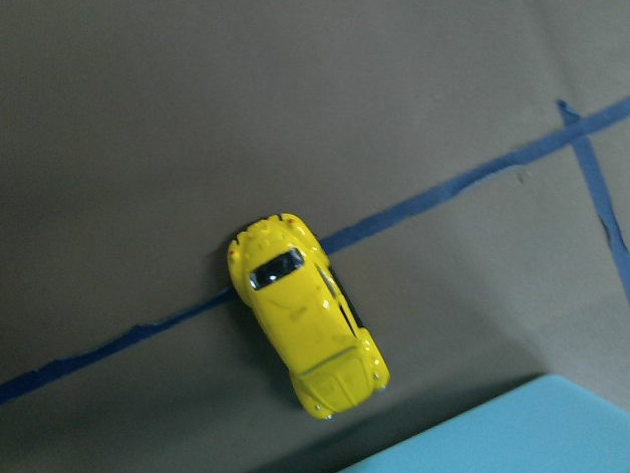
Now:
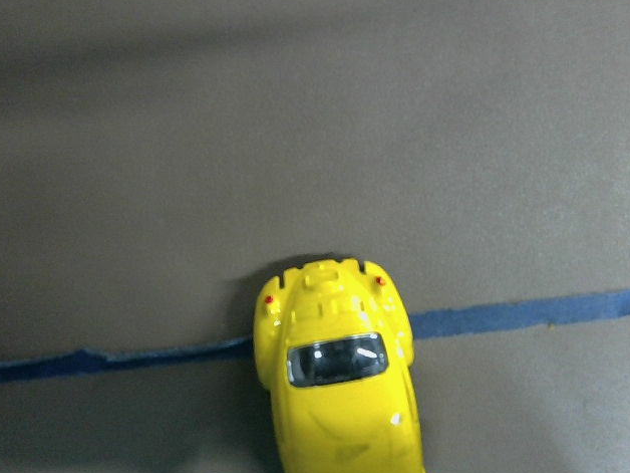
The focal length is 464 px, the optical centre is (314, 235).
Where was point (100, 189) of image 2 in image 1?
[117, 225]
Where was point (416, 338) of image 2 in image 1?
[332, 251]
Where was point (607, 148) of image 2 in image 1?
[403, 100]
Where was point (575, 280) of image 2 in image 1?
[416, 184]
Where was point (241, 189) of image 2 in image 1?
[197, 197]
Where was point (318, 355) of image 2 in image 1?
[264, 269]
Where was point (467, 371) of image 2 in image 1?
[372, 261]
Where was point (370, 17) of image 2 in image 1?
[236, 75]
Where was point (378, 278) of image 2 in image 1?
[290, 220]
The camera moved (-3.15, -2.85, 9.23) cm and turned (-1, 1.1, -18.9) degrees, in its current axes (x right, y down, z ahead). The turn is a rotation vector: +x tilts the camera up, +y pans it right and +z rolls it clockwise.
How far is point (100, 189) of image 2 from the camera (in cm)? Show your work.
In image 1: (117, 225)
Lens distortion: small
Without the rotation = (117, 225) rotated by (1, -1.1, 18.9) degrees = (122, 152)
Parallax in y = 152 − 189 = -37 px
Pixels from centre = 152 − 235 = -83 px
Depth = (focal length × move down − pixels from centre × move ahead) ÷ parallax = (464 × (-2.85) − (-83) × 9.23) ÷ (-37) = (-1322.4 − (-766.09)) ÷ (-37) = -556.31 ÷ (-37) = 15.0 cm
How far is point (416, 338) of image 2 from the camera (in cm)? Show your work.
In image 1: (332, 251)
Lens distortion: small
Without the rotation = (332, 251) rotated by (1, -1.1, 18.9) degrees = (318, 247)
Parallax in x = 318 − 416 = -98 px
Pixels from centre = 318 − 314 = 4 px
Depth = (focal length × move right − pixels from centre × move ahead) ÷ parallax = (464 × (-3.15) − 4 × 9.23) ÷ (-98) = (-1461.6 − 36.92) ÷ (-98) = -1498.52 ÷ (-98) = 15.3 cm
